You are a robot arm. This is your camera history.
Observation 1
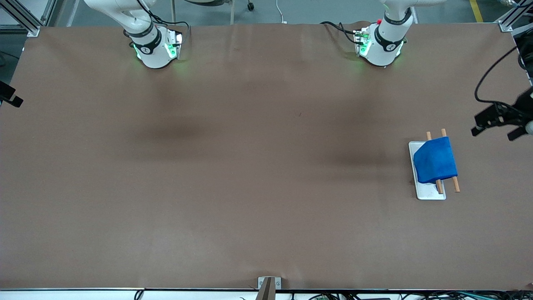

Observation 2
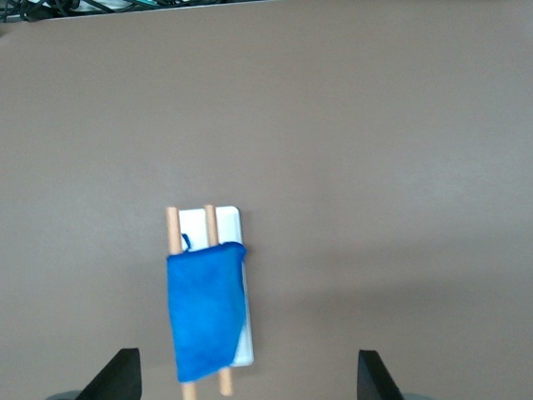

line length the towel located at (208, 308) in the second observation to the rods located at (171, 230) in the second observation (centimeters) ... 10
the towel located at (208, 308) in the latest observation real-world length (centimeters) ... 15
